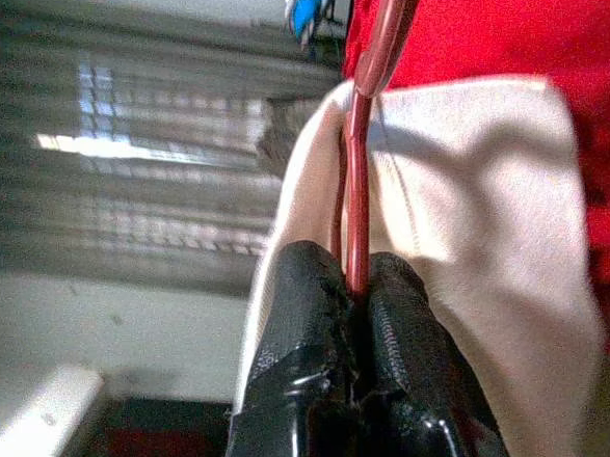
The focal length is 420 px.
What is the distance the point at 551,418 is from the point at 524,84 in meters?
0.09

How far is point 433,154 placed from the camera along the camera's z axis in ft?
0.38

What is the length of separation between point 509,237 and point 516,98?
0.126 ft

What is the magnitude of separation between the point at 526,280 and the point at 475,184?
28 millimetres

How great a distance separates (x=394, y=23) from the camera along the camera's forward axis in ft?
0.25

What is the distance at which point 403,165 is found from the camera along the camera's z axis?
0.12 m

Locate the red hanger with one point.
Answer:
[360,192]

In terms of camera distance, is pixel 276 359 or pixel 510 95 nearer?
pixel 276 359

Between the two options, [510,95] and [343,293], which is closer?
[343,293]

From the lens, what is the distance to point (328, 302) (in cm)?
6.9

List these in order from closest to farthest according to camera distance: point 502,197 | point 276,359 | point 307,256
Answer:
point 276,359 → point 307,256 → point 502,197

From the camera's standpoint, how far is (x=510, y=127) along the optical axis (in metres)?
0.11

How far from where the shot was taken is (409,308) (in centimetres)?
7.1

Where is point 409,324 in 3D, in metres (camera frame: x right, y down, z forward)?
(0.017, 0.016, 0.068)

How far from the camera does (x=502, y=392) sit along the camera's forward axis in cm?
9.2

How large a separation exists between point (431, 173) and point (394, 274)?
0.04 metres

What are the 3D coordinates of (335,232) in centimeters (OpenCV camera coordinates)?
(0.8, 0.1, 11.1)

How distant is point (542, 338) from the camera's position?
0.10 metres
